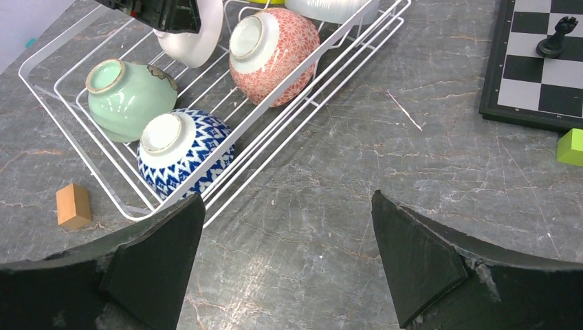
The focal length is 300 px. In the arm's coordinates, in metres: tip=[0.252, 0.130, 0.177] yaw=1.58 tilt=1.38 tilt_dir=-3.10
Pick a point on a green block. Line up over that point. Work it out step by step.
Green block: at (570, 146)
Where the gripper would land: (323, 261)
Gap right in the image ≈ 0.236 m
Gap up in the image ≈ 0.088 m
Image right, in the arm's axes = (cos(yaw), sin(yaw)) = (cos(1.58), sin(1.58)) = (-0.009, 1.000)
Image up, in the arm's axes = (-sin(yaw), cos(yaw)) = (-1.000, -0.009)
Move = gap right * image right + gap up * image up = 0.236 * (-0.009, 1.000) + 0.088 * (-1.000, -0.009) = (-0.090, 0.235) m
Goal = tip + move = (0.252, 0.130) + (-0.090, 0.235) = (0.162, 0.365) m
Distance to move = sqrt((-0.090)^2 + 0.235^2) = 0.252 m
Lined up already (within 0.02 m)? 0.252 >= 0.02, so no
